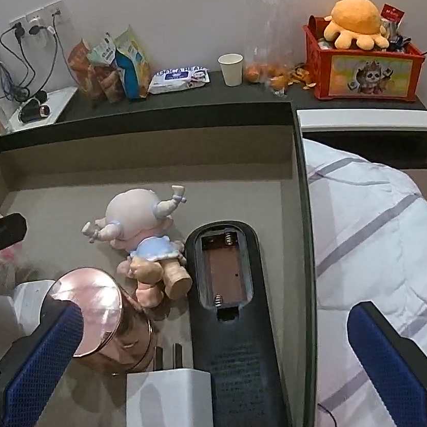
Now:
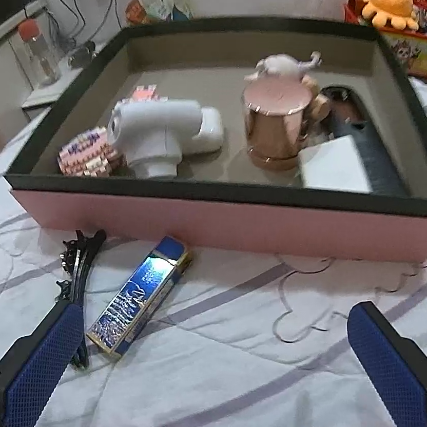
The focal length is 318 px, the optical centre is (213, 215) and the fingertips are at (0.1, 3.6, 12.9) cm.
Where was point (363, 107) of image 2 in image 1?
[256, 252]
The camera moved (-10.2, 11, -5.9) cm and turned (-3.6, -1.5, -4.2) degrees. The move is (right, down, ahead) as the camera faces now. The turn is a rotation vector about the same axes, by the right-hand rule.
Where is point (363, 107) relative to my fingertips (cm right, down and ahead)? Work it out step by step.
In image 1: (256, 252)
Lens distortion: too large to triangulate
Depth ≈ 23.7 cm
Right of the camera ≈ 12.8 cm
Down from the camera ≈ -9.2 cm
Offset = (right, down, depth) − fingertips = (12.8, -9.2, 23.7) − (0.1, 3.6, 12.9) = (12.7, -12.8, 10.8) cm
Would closing now pinch that exact spot? no
